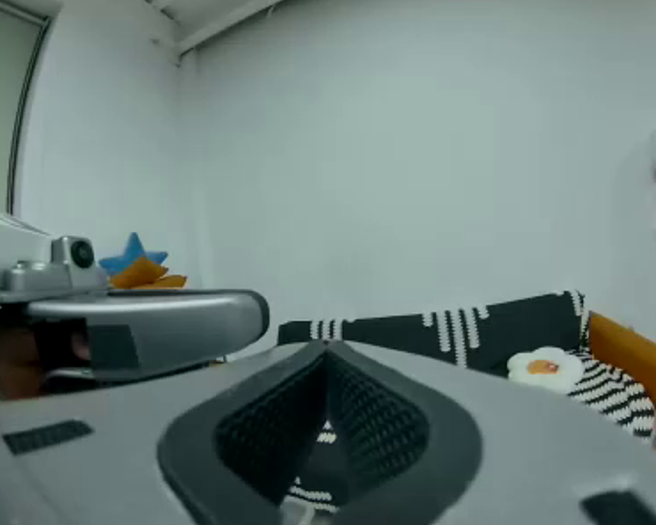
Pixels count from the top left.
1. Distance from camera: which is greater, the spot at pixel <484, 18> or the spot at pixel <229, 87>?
the spot at pixel <229, 87>
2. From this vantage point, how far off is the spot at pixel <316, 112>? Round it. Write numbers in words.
one hundred thirty-nine centimetres
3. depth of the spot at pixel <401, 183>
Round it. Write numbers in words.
one hundred twenty-nine centimetres
